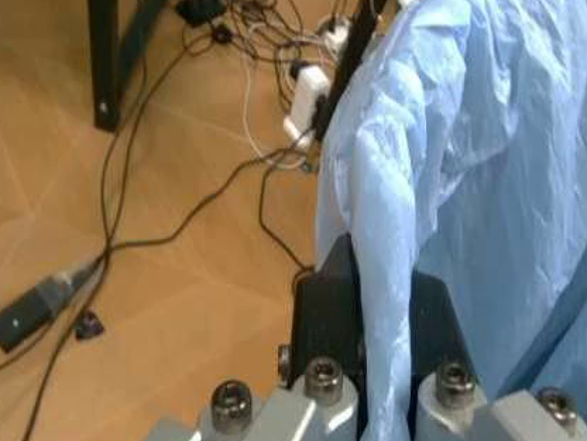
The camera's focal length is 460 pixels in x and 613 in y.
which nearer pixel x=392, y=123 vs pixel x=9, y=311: Pixel x=392, y=123.
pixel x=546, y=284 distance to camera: 14.3 centimeters.
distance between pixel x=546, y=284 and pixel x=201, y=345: 89.3 centimeters.
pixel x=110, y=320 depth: 95.4 centimeters.
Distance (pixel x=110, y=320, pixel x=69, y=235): 19.1 centimeters.
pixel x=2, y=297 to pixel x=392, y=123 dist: 101.7 centimeters.
